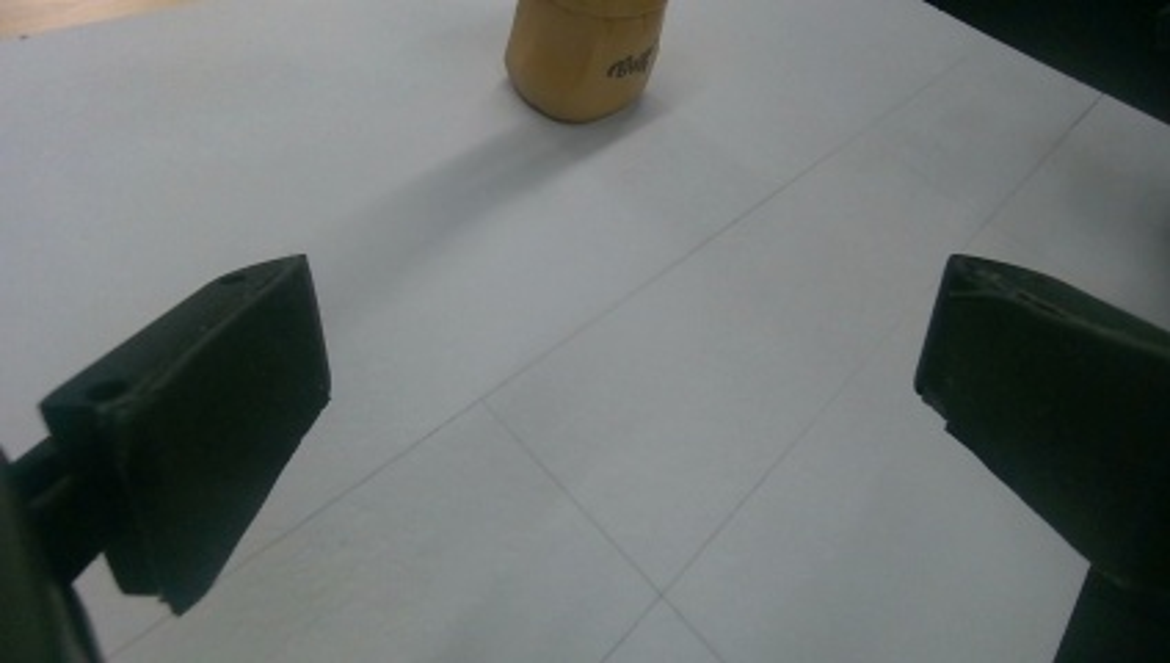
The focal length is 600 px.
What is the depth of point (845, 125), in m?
0.382
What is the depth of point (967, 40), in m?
0.492
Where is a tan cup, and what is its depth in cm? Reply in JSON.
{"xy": [583, 45], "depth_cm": 29.5}
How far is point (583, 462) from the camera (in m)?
0.217
